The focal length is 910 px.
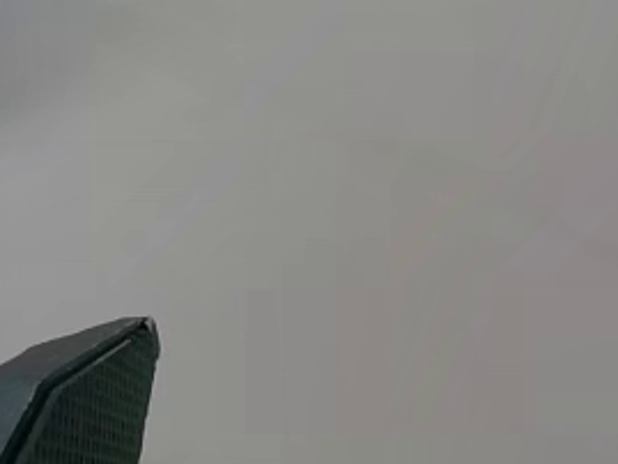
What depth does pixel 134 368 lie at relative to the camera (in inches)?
3.76

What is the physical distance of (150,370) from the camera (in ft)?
0.332

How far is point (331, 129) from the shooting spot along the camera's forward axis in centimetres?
26.9

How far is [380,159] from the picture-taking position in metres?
0.261
